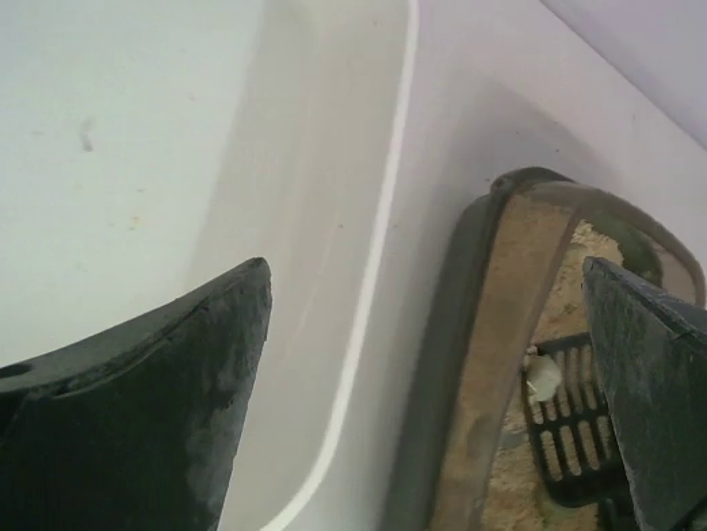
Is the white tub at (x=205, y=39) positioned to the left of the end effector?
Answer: Yes.
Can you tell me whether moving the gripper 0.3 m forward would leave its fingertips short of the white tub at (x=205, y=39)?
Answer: No.
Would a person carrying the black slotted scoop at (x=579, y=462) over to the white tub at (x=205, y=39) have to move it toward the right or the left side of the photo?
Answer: left
